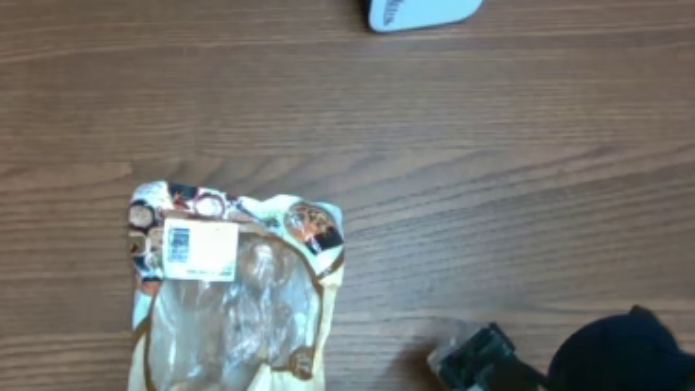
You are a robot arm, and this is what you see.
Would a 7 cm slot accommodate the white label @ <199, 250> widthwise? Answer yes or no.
yes
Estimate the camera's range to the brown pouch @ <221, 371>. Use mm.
419 mm
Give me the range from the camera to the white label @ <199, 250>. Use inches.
16.1 in
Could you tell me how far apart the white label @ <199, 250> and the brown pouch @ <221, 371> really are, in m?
0.084 m
